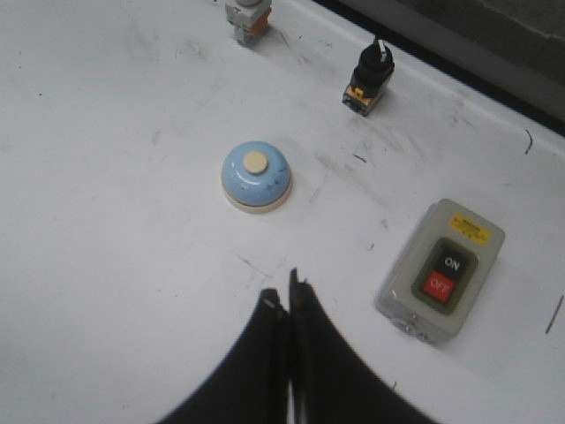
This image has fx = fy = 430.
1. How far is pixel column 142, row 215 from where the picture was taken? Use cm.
37.7
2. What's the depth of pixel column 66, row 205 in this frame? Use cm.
37.7
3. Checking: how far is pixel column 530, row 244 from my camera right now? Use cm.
38.1
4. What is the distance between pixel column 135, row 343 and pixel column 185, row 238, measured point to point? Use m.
0.091
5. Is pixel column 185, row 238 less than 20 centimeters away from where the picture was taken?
no
